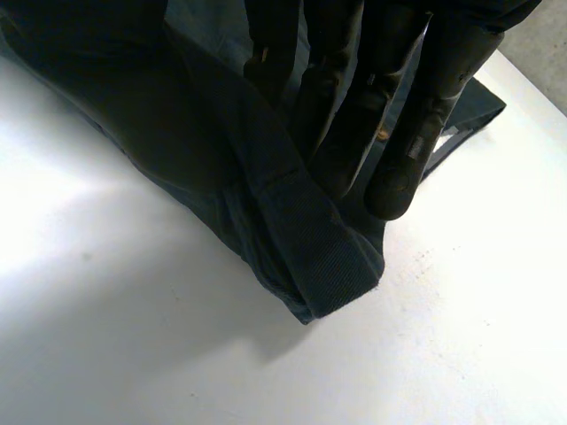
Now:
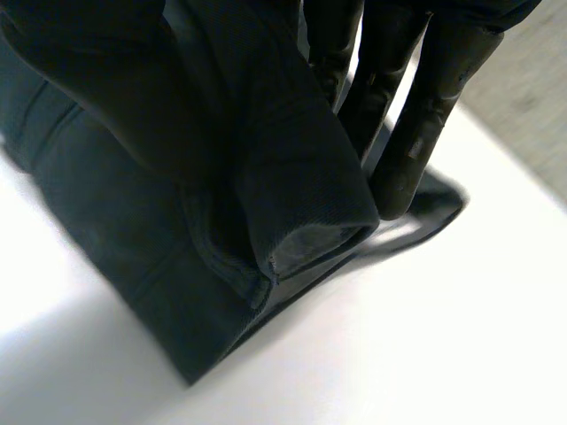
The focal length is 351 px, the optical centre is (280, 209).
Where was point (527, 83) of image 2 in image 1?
out of view
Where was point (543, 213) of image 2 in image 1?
out of view
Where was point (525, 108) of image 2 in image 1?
out of view
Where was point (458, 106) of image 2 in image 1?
[532, 86]
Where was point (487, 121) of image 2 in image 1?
[565, 103]
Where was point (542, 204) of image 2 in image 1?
out of view
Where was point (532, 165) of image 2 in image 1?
out of view
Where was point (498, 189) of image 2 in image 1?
out of view
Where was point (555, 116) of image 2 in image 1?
out of view
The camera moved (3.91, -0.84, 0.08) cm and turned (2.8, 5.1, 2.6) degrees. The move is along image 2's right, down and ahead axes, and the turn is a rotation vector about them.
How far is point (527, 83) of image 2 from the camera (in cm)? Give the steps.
Match in image 1: out of view, so can't triangulate
Depth ≈ 56.6 cm
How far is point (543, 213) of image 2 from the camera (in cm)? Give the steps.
Match in image 1: out of view, so can't triangulate
Depth ≈ 53.2 cm
